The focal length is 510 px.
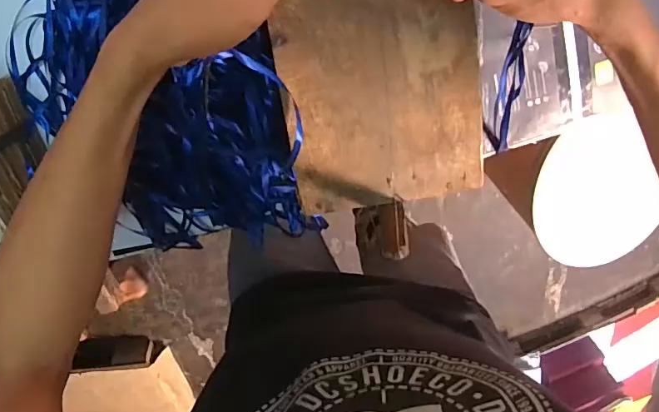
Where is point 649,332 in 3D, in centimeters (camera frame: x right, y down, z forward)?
(147.7, 65.0, 199.2)

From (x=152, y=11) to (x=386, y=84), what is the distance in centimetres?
19.7

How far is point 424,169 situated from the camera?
41.6 centimetres

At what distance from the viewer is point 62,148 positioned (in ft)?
0.83

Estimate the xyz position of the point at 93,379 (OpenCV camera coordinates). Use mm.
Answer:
(-855, 675, 1672)

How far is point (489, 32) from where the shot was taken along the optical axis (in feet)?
1.56

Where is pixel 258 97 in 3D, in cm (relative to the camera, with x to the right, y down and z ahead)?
(-6.4, -9.8, 45.1)

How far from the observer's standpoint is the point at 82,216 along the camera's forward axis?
0.879 feet

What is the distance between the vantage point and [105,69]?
242 mm

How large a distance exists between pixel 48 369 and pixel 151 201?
252 millimetres

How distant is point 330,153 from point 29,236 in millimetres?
233

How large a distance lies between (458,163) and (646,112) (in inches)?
6.84

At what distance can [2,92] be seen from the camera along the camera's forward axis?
42.9 centimetres

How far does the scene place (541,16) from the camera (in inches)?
9.66

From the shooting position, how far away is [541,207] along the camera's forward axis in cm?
89.4

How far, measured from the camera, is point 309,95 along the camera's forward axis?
379 mm
